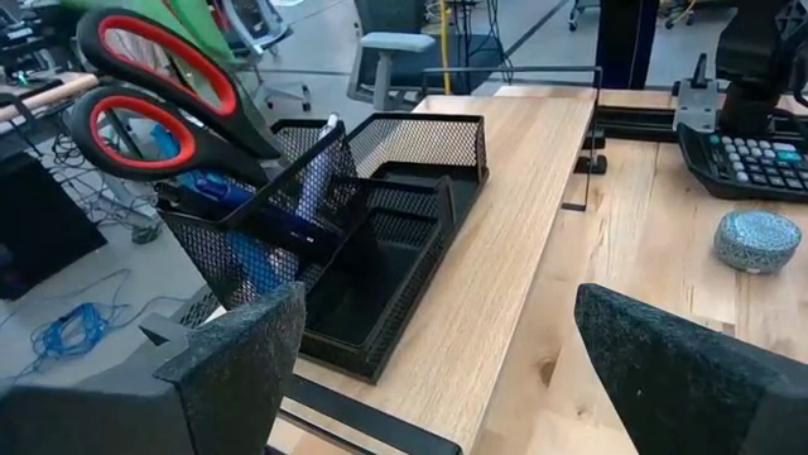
Input: If the gripper slid straight sideways into the red-handled scissors at (234, 156), which side of the red-handled scissors at (234, 156), as the camera sees it, would not take the hit, left or right? Format: JSON
Output: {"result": "left"}
Input: Swiping the red-handled scissors at (234, 156) toward the gripper: right or left, from the camera's view? Format: JSON
Output: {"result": "right"}
